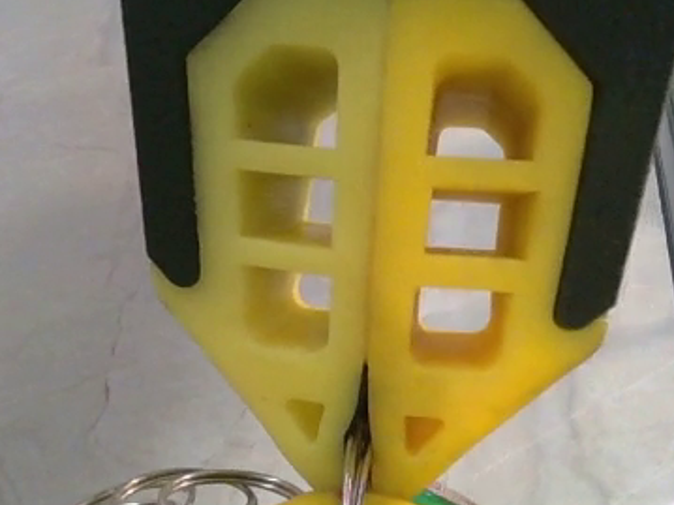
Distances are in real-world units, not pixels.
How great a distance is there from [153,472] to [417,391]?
0.223 metres

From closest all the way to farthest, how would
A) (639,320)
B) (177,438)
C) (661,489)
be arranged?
(661,489) → (177,438) → (639,320)

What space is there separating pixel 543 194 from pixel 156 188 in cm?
4.0

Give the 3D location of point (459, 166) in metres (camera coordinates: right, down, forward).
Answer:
(0.012, -0.008, 0.072)

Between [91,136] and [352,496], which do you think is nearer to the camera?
[352,496]

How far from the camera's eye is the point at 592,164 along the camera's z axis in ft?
0.230

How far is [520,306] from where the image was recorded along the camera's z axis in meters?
0.078

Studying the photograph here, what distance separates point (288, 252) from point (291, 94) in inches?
0.69

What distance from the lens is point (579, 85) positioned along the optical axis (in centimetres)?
6.7

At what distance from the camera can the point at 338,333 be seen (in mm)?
82

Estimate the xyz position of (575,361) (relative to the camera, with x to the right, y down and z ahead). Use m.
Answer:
(0.026, 0.012, 0.079)

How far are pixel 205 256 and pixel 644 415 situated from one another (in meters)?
0.253

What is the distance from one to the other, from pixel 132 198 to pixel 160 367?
0.113 metres

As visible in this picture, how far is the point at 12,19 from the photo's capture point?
0.529 m

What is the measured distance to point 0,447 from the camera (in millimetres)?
294

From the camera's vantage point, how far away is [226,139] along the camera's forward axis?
75 mm

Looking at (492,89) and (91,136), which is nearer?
(492,89)

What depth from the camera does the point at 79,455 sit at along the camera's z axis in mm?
290

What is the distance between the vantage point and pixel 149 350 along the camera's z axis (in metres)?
0.323

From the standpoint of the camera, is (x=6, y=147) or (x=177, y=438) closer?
(x=177, y=438)

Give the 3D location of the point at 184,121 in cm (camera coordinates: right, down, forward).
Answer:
(-1.5, -1.3, 7.5)

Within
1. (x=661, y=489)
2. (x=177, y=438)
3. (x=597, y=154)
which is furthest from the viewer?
(x=177, y=438)
